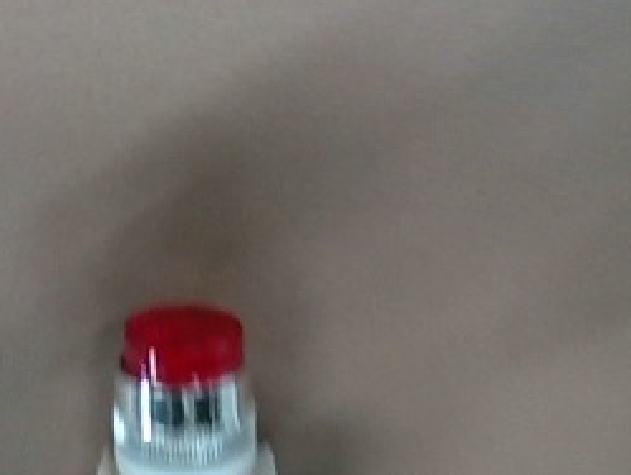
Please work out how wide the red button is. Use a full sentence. The red button is roughly 2.2 centimeters across.
